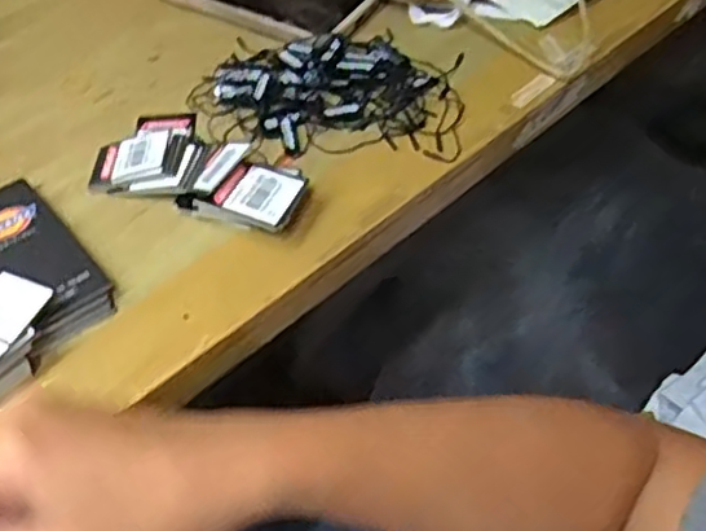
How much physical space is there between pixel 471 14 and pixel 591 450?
341 millimetres

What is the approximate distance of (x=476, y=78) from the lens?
528 millimetres

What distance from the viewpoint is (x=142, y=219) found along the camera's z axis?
0.444 m

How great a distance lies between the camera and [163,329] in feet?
1.288

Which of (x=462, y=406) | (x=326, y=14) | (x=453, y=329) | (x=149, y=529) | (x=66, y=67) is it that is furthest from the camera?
(x=453, y=329)

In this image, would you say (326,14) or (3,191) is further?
(326,14)

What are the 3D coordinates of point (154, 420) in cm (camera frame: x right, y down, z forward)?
(-7.1, 5.5, 27.0)

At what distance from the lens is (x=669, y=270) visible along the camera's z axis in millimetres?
1057

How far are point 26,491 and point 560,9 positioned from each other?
48.6 centimetres

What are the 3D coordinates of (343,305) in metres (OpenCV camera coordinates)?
(-0.015, 0.053, 0.997)

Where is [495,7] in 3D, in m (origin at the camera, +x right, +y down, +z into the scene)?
(0.098, -0.178, 0.577)

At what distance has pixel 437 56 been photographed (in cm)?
54.3

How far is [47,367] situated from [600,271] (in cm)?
83.3

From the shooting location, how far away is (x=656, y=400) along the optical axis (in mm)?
786

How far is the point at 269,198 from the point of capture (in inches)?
16.72

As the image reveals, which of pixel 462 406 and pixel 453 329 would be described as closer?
pixel 462 406

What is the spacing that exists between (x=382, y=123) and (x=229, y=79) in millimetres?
107

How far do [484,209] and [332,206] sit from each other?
24.24 inches

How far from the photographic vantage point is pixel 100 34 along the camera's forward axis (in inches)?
22.56

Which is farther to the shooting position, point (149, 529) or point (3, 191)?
point (3, 191)

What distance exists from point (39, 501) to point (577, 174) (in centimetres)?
91.7

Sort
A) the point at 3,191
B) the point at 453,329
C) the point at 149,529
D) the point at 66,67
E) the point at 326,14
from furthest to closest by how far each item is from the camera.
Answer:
1. the point at 453,329
2. the point at 326,14
3. the point at 66,67
4. the point at 3,191
5. the point at 149,529

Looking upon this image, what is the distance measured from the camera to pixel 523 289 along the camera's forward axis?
1067mm
